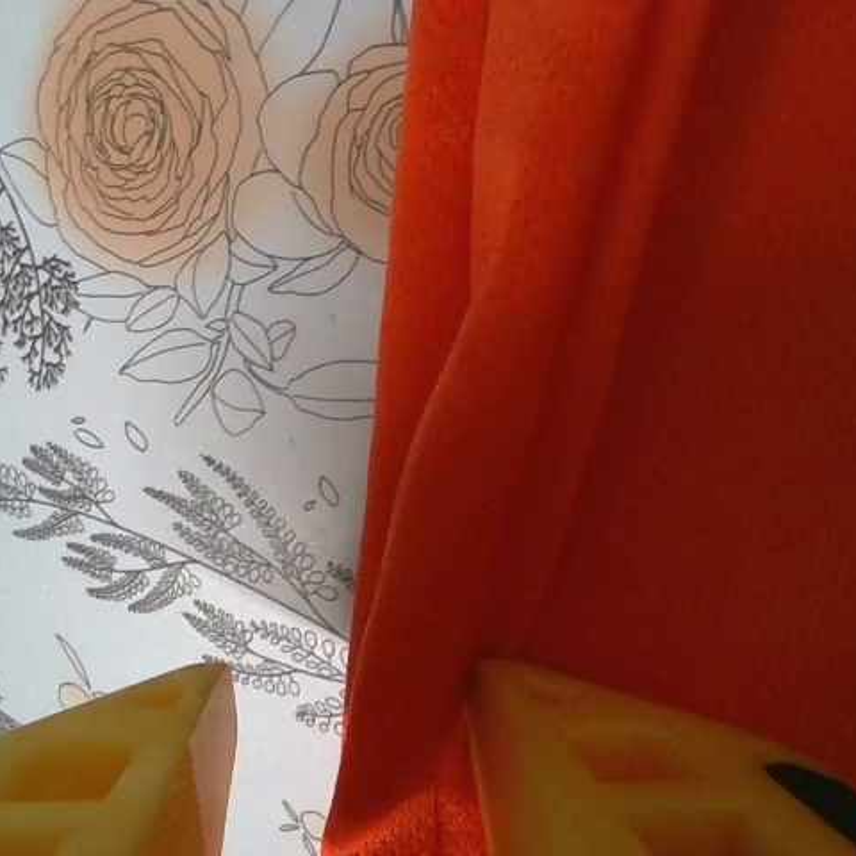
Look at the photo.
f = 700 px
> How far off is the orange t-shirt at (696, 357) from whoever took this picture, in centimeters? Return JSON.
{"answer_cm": 7.8}
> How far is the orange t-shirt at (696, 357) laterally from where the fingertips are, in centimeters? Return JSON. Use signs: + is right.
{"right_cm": 3.9}
